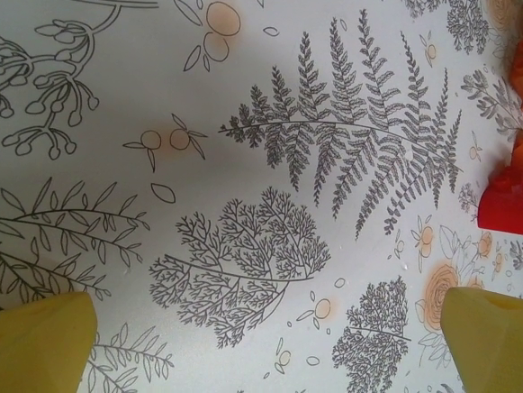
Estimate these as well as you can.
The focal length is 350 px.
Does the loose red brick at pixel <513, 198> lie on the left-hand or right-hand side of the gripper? Right
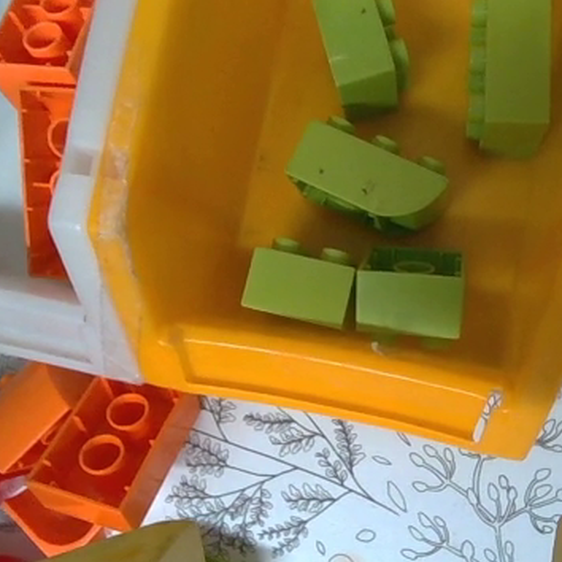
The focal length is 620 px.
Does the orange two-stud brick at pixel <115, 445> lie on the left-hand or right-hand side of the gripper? Left
